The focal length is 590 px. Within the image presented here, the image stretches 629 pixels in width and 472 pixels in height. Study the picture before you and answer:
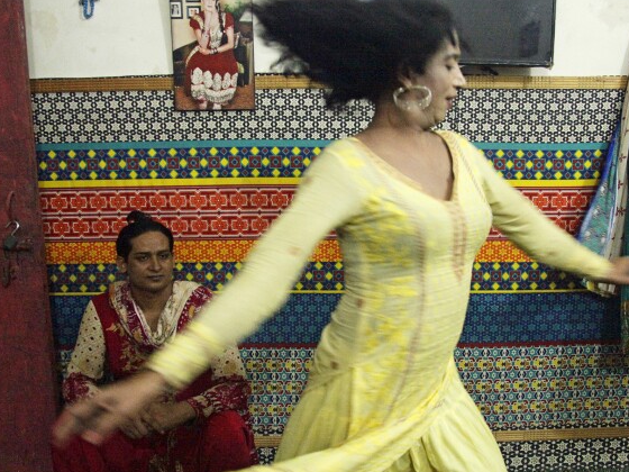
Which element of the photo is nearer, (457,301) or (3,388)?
(457,301)

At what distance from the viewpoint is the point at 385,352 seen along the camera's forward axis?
1.29 m

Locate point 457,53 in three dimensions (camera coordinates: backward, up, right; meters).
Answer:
(-1.36, 0.41, 0.32)

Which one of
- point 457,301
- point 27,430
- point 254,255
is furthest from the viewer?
point 27,430

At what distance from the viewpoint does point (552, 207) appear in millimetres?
2562

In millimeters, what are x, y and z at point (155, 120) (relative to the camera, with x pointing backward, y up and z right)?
(-2463, 470, -652)

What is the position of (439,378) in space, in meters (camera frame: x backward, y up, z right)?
(-1.40, -0.34, 0.30)

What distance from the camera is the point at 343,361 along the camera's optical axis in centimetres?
132

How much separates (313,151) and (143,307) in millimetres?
937

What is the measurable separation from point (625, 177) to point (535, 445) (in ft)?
4.18

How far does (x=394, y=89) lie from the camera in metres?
1.35

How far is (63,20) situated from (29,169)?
2.11 feet

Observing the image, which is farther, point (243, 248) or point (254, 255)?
point (243, 248)

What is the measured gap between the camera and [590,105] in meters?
2.52

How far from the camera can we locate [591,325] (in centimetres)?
266

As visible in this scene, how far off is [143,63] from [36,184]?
0.64 meters

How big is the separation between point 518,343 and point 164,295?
1.57m

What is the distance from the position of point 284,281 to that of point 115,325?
1.27 m

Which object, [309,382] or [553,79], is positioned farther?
[553,79]

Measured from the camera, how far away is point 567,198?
257cm

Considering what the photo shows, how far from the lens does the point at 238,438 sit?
2.03 m

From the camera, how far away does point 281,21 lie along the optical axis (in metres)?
1.39

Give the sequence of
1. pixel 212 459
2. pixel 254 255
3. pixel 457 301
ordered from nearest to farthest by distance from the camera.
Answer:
pixel 254 255, pixel 457 301, pixel 212 459
